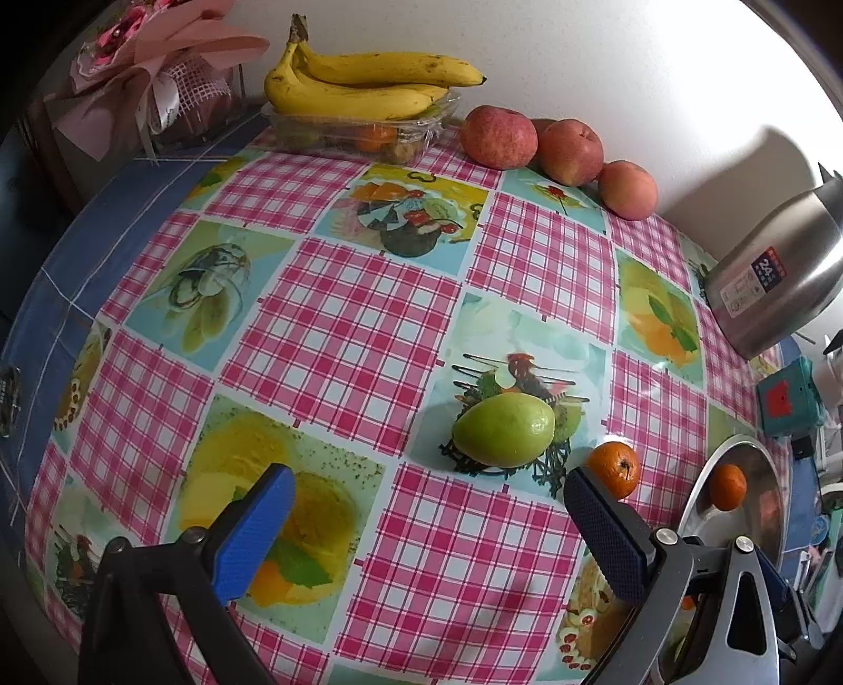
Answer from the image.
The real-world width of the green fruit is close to 5.3 centimeters.
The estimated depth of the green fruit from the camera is 15.2 centimeters.
